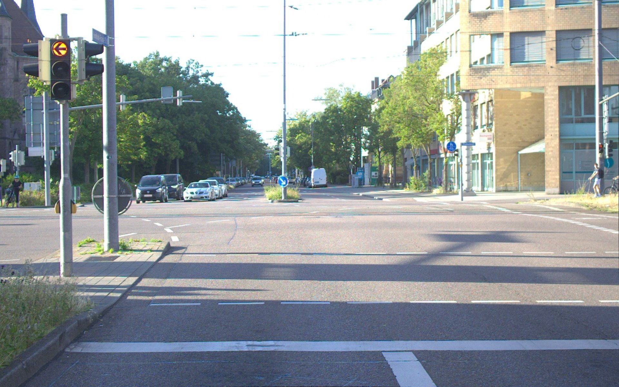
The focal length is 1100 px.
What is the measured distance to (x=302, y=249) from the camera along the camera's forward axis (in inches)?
759

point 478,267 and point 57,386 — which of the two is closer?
point 57,386

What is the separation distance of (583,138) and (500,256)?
178 feet

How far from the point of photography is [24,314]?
9840 millimetres

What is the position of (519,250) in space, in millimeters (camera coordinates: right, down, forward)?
(3653, 1044, 18997)

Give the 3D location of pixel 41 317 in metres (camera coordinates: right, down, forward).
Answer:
(-2.38, 1.14, 9.88)

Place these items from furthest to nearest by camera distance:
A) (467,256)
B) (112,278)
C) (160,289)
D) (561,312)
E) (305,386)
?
(467,256) → (112,278) → (160,289) → (561,312) → (305,386)

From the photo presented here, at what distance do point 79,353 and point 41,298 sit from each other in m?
1.30

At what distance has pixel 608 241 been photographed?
20.9 metres

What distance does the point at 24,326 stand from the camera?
822 cm

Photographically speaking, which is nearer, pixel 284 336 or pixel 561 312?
pixel 284 336

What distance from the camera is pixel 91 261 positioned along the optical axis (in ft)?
57.1

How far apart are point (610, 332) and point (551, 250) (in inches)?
345

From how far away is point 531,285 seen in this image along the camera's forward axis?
13.8 m

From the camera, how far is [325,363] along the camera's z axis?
8691 mm

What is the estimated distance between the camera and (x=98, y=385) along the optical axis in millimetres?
7880

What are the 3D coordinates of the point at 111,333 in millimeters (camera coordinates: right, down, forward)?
(-1797, 1313, 10127)

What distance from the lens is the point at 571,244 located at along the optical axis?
20.2 meters

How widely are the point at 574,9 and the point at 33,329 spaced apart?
2528 inches

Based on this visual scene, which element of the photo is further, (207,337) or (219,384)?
(207,337)

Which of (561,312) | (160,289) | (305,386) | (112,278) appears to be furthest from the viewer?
(112,278)

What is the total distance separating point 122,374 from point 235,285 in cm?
567

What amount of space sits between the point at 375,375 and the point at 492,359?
1196 millimetres
